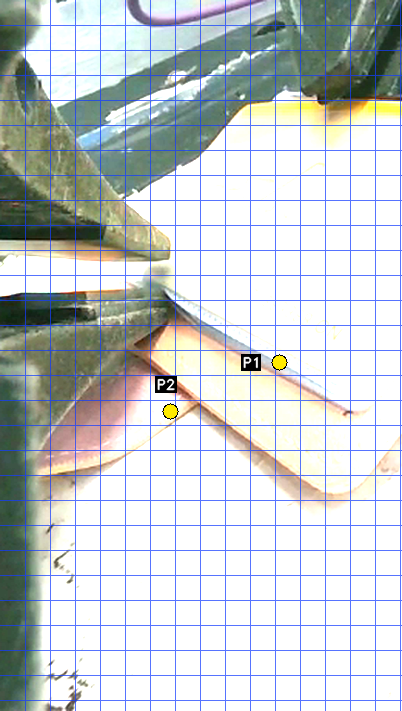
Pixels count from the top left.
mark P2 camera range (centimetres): 12.5
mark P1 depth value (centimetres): 11.4
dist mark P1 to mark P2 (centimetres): 2.4
